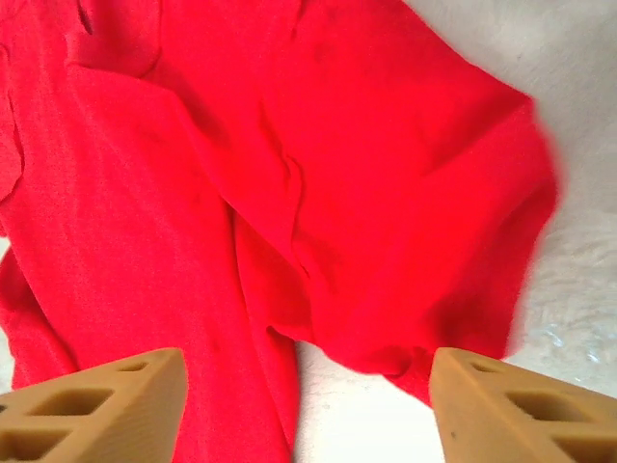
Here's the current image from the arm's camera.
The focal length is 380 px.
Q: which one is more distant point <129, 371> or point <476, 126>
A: point <476, 126>
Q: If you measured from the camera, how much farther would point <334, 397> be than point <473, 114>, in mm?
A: approximately 60 mm
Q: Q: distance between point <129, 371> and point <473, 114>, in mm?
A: approximately 156 mm
